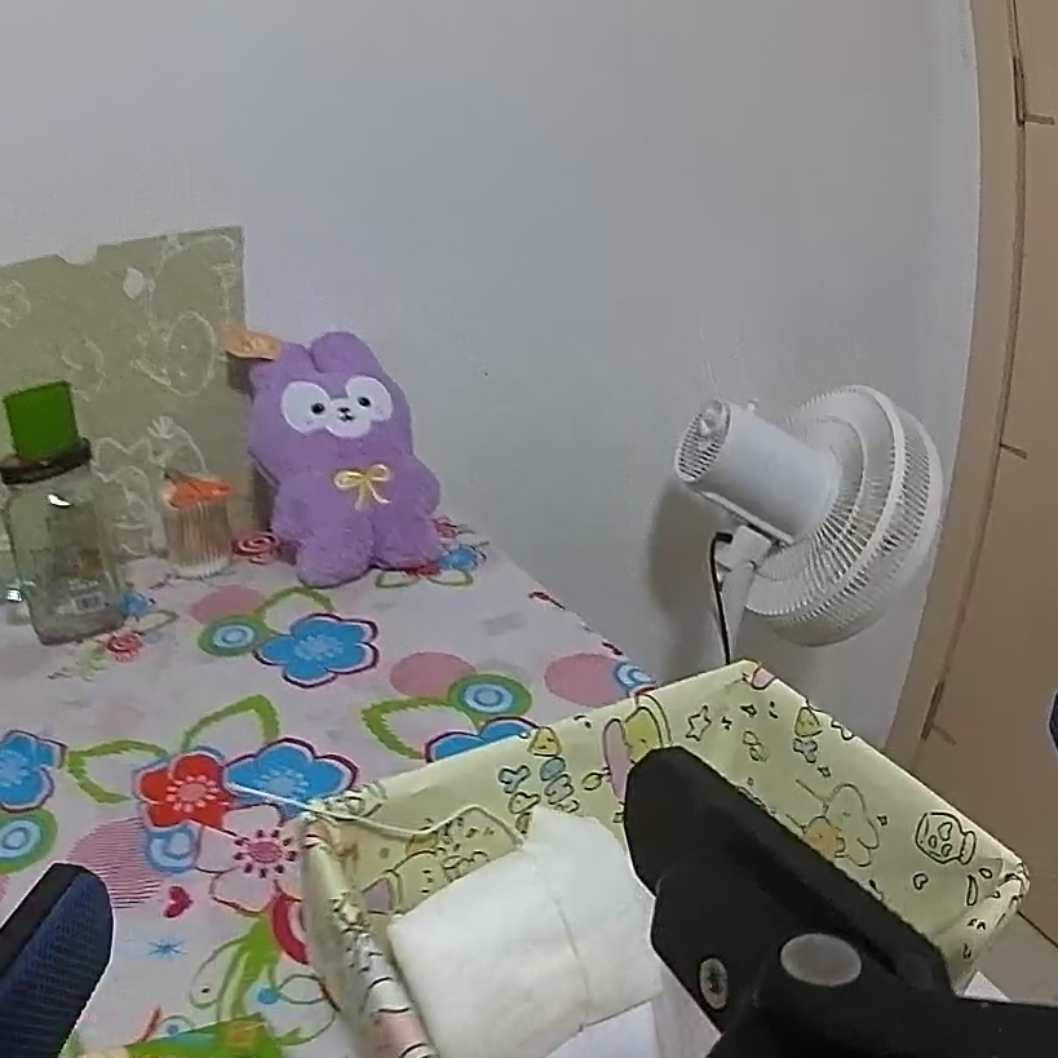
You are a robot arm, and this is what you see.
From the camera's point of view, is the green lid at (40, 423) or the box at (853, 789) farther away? The green lid lies farther out.
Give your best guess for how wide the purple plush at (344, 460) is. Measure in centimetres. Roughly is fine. Close to 12 cm.
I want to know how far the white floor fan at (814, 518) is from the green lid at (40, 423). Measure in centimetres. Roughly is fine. Just about 71 cm.
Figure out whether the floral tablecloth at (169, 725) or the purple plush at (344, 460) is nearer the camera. Going with the floral tablecloth.
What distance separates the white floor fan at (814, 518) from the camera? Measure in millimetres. 742 mm or so.
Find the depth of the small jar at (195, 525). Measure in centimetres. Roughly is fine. 62 cm from the camera.
